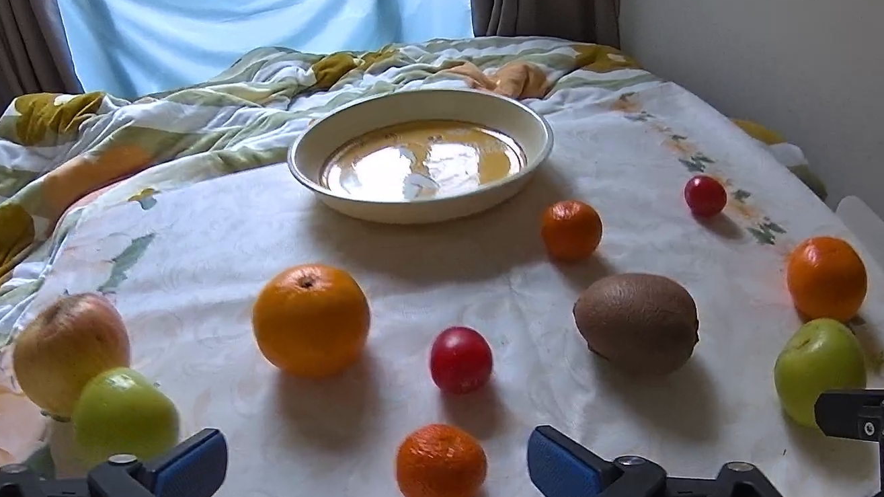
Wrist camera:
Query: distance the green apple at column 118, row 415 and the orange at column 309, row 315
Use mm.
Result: Roughly 97 millimetres.
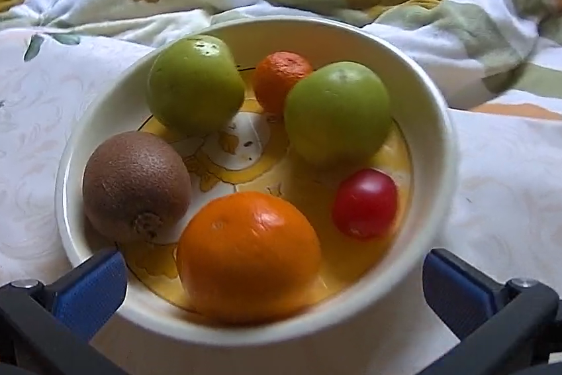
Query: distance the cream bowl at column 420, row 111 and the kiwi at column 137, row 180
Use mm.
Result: Roughly 137 millimetres.
